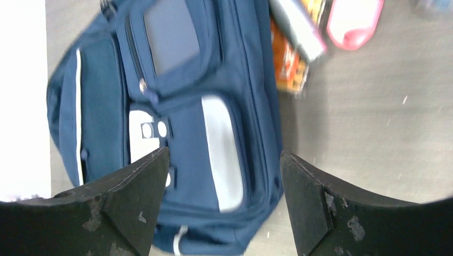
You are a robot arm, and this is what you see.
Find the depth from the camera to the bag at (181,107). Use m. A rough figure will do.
I'd say 0.25 metres.
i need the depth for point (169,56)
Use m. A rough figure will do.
Maybe 0.26 metres.
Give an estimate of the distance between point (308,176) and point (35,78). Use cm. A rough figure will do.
They're about 78 centimetres apart.
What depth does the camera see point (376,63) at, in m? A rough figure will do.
Point (376,63) sits about 0.23 metres away.
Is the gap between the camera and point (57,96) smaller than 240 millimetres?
no
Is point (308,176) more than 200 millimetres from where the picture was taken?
no
